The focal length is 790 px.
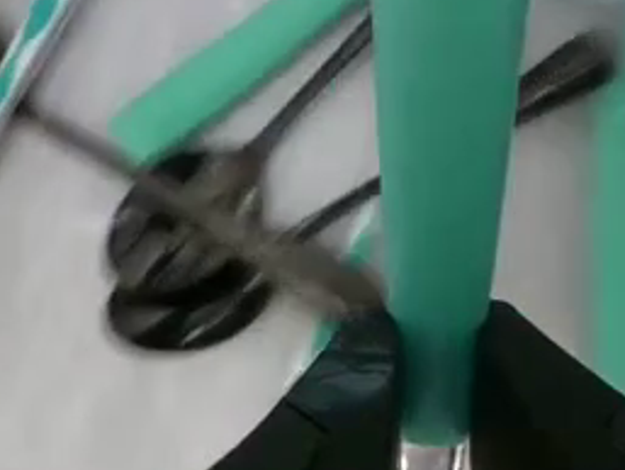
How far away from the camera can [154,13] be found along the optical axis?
0.840 feet

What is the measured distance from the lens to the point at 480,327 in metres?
0.094

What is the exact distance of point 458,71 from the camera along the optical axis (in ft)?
0.232

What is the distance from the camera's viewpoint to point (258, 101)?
0.820ft

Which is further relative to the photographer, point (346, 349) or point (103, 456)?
point (103, 456)

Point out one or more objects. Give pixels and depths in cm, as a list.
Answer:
- teal-handled utensil [453, 35]: 6.8 cm

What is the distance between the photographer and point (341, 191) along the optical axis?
24.9 cm

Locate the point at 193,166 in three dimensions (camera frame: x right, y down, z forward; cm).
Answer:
(-3.7, -2.1, 24.8)

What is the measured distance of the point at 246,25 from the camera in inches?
9.57

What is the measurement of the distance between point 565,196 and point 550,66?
0.040 m

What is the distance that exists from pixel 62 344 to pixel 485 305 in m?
0.201

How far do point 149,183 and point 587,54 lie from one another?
0.453ft

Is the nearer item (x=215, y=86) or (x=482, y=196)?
(x=482, y=196)

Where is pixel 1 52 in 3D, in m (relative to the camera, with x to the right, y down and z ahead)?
(-0.100, -0.059, 0.255)

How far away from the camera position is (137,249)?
0.810 feet

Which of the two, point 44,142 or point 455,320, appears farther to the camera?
point 44,142

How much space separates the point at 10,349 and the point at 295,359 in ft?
0.313

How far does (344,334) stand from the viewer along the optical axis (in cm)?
9.5
